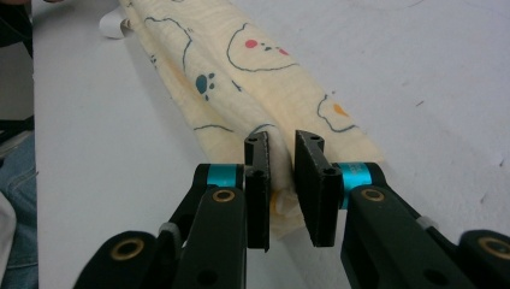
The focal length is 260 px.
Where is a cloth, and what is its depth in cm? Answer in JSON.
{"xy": [243, 90], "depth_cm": 14.5}
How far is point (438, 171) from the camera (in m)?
0.11
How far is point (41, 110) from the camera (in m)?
0.23
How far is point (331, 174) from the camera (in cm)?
7.4
